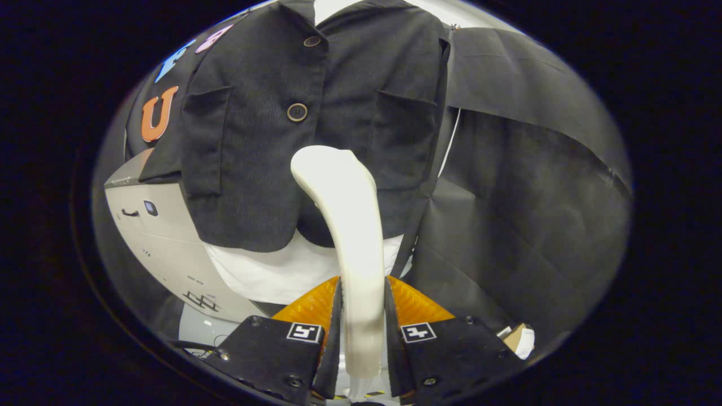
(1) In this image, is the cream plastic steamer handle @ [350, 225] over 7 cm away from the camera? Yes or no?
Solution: yes
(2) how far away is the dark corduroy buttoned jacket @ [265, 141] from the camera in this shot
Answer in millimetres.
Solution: 160 mm
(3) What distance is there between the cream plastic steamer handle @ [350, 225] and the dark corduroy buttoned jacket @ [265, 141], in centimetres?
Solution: 14 cm
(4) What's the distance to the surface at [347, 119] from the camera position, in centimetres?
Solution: 18 cm
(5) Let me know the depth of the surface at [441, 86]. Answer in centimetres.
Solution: 19 cm
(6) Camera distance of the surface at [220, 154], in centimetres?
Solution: 15 cm
